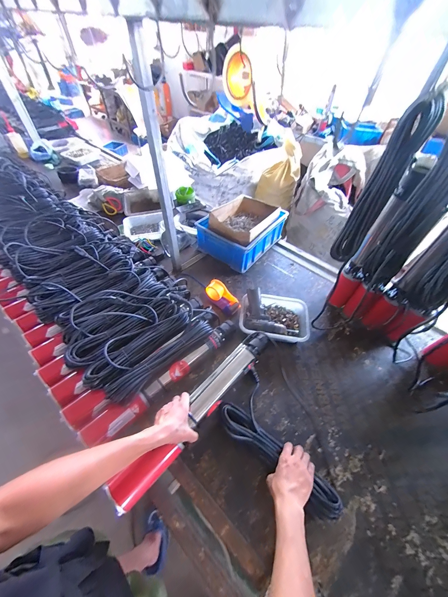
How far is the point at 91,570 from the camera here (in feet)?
1.279

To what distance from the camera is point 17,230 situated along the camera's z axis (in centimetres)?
102.3

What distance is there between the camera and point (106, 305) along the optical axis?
77.3 centimetres

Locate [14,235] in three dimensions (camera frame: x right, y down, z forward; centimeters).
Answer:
(-95.0, -28.8, 101.9)

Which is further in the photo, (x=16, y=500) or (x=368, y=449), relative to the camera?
(x=368, y=449)

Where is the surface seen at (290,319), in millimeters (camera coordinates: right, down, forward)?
(254, 80, 859)

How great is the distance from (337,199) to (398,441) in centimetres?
177.1

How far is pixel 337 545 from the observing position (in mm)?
516

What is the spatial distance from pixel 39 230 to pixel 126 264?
1.739ft

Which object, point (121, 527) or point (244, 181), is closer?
point (121, 527)

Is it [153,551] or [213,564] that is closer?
[213,564]

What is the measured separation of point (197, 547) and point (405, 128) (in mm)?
988

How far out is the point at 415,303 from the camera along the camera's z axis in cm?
71.6

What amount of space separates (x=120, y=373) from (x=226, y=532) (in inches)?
18.13

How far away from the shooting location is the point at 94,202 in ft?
4.601

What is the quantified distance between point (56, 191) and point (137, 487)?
1.608m

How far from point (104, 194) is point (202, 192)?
1.289 meters

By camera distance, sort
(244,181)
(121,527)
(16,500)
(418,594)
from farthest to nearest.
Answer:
(244,181)
(121,527)
(418,594)
(16,500)

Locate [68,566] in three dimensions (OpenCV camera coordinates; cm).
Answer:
(-26.7, 46.1, 38.6)

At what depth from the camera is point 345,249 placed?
0.613 m

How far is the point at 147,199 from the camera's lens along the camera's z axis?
4.689 feet

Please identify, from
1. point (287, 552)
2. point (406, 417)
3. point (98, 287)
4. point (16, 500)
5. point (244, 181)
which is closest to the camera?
point (16, 500)

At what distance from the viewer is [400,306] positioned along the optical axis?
0.758 meters
